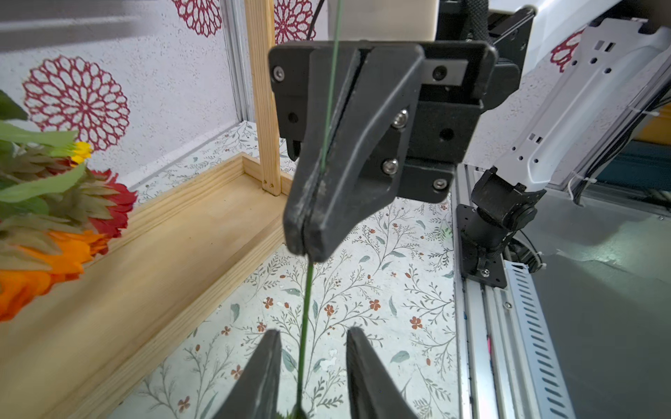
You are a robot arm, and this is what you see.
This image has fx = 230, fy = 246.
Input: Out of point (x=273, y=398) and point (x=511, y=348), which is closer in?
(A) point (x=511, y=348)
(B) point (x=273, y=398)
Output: B
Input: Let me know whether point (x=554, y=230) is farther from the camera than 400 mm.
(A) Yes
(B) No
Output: A
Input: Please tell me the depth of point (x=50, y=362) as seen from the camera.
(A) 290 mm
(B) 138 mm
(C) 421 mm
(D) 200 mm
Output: A
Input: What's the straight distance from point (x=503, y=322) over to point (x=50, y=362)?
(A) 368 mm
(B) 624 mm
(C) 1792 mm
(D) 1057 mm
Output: B
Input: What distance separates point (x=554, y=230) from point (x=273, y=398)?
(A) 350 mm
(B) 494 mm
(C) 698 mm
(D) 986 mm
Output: C
